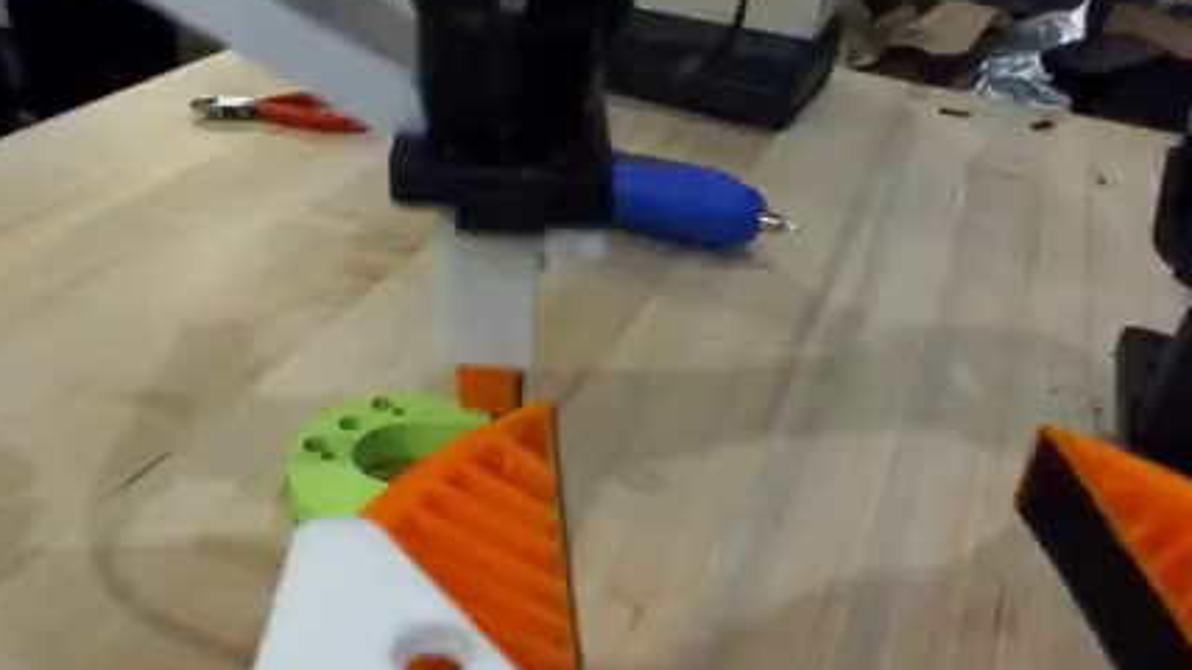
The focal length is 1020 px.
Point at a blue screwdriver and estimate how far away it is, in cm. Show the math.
Pixel: (688, 205)
Opposite edges: (693, 247), (709, 167)
Apparent size = sqrt((709 - 693)^2 + (247 - 167)^2) = 82 px
True size: about 4.7 cm
Depth = focal length * true size / apparent size = 1020 * 4.7 / 82 = 58.5 cm
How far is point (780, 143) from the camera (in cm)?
76.9
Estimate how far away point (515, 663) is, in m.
0.139
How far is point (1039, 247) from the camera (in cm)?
65.8
